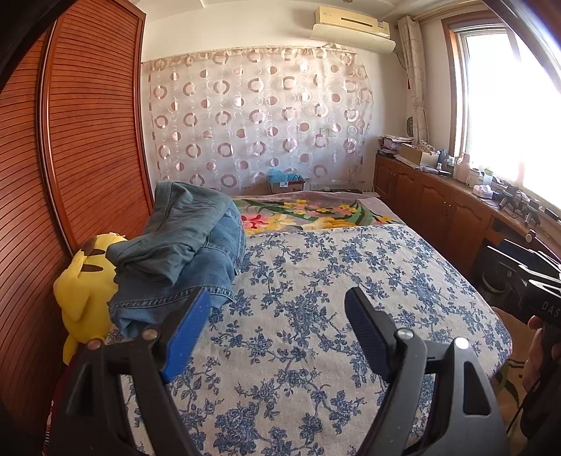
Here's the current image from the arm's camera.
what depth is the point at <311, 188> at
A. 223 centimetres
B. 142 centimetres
A.
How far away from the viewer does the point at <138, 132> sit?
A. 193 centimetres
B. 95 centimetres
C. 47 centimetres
B.
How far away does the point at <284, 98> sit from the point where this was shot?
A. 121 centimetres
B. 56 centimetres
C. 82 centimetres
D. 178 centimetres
D.
